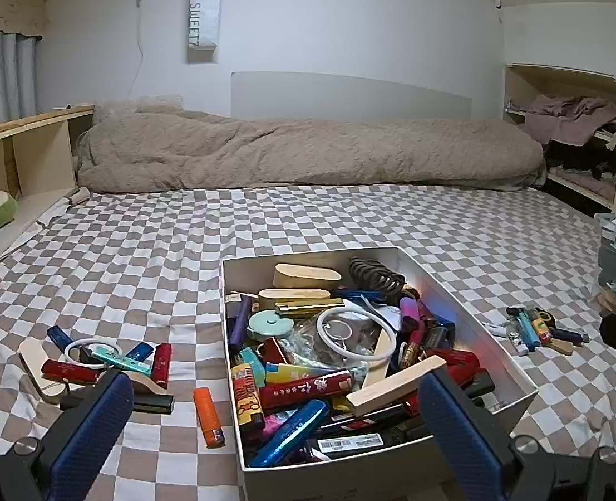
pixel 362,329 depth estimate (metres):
0.350
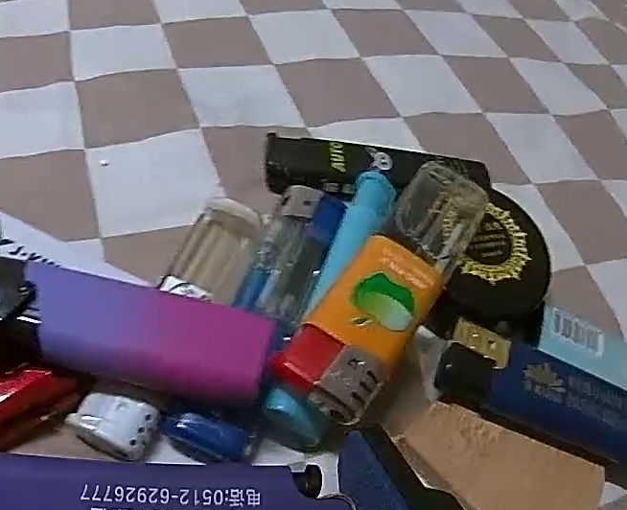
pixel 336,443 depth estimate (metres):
0.141
